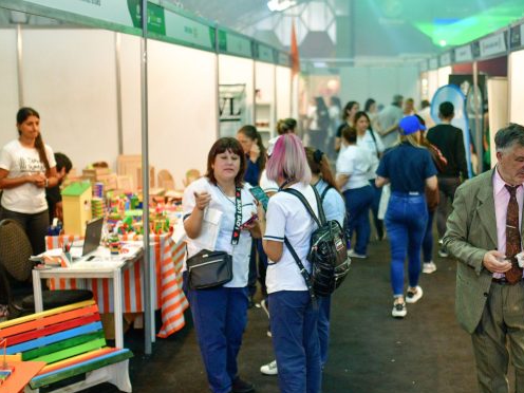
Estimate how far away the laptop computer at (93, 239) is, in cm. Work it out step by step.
Opposite edges: (94, 219), (87, 256)
Actual size ≈ 22.9 cm
Size in pixels = √((94 - 87)² + (256 - 219)²) = 38 px
Focal length ≈ 820 px
Distance from the camera = focal length × actual size / size in pixels = 820 × 22.9 / 38 = 494.2 cm
